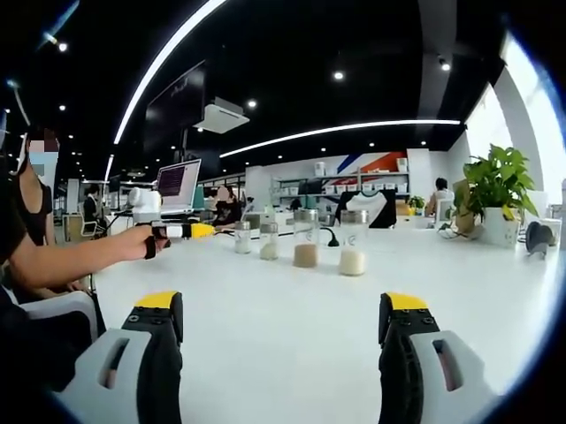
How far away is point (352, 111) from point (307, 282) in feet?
13.441

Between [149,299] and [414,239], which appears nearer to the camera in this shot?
[149,299]

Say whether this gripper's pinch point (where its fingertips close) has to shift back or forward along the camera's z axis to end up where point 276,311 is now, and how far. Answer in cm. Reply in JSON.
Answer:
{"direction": "forward", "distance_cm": 7.8}

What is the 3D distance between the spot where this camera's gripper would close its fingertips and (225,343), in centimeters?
9.3

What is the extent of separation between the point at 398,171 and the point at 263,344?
5121mm

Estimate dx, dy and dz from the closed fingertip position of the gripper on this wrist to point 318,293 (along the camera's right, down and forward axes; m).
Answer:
(0.044, 0.065, 0.125)

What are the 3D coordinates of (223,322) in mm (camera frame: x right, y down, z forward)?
(-64, 123, 174)

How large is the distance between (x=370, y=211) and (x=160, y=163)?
18.879 feet

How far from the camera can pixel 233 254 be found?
49.4cm

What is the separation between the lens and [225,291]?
260 millimetres

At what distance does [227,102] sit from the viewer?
2.759 meters

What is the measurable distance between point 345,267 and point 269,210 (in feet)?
12.686

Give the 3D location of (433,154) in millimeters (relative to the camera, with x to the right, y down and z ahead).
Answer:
(4065, -1544, 3577)

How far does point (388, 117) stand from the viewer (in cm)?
330.3

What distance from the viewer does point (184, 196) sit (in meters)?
0.781

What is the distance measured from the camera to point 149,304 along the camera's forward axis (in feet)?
0.259

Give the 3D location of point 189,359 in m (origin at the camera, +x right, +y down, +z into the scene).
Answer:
(-0.076, 0.124, 0.105)

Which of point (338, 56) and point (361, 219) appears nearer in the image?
point (361, 219)

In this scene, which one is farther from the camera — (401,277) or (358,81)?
(358,81)

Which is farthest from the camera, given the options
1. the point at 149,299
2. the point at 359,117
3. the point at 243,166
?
the point at 243,166

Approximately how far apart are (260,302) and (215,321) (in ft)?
0.232

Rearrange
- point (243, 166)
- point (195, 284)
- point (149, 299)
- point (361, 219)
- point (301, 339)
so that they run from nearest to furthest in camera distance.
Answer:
point (149, 299) < point (301, 339) < point (195, 284) < point (361, 219) < point (243, 166)

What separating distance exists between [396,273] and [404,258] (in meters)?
0.124

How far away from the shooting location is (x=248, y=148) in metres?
4.899

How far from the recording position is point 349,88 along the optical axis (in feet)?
8.532

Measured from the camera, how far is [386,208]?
3.429 ft

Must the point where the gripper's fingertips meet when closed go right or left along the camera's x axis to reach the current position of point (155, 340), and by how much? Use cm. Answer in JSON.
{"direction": "left", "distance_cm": 6.5}
